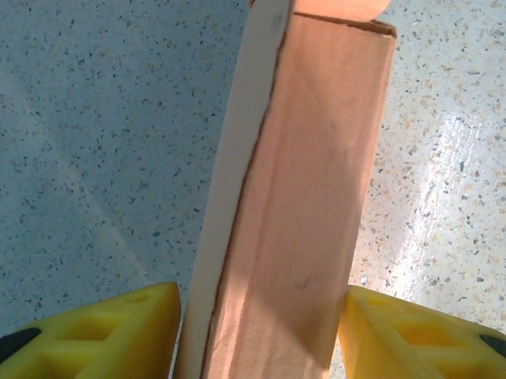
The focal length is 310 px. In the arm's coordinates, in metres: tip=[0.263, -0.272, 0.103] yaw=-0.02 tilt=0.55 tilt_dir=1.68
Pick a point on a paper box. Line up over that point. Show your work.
Paper box: pixel (294, 159)
Going straight down, the gripper lands at: (257, 301)
Error right in the image: about 0.010 m
Error up in the image: about 0.039 m
Image right, in the arm's axes = (cos(yaw), sin(yaw)) = (cos(-0.02), sin(-0.02)) = (1.000, -0.020)
Image up, in the arm's axes = (-sin(yaw), cos(yaw)) = (0.020, 1.000)
Move = error right * image right + error up * image up = 0.010 * (1.000, -0.020) + 0.039 * (0.020, 1.000) = (0.011, 0.039) m
New position = tip + move = (0.263, -0.272) + (0.011, 0.039) = (0.274, -0.233) m
Distance to move = sqrt(0.011^2 + 0.039^2) = 0.041 m
Lined up before the move (within 0.02 m)? 0.041 >= 0.02, so no
